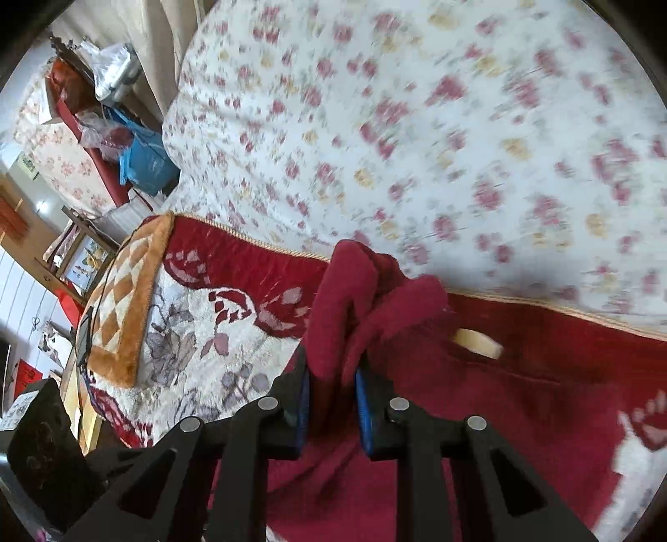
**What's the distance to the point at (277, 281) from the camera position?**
40.6 centimetres.

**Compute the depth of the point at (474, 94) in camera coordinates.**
15.6 centimetres.

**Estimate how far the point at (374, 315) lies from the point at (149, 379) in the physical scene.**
47.2 centimetres.

